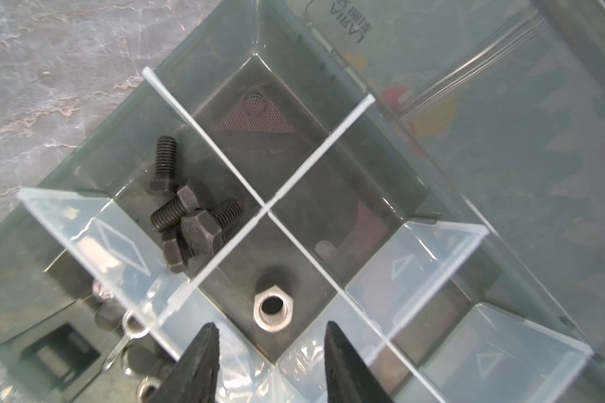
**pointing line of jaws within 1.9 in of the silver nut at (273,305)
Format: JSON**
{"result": true}

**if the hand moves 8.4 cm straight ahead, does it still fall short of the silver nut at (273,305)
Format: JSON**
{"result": false}

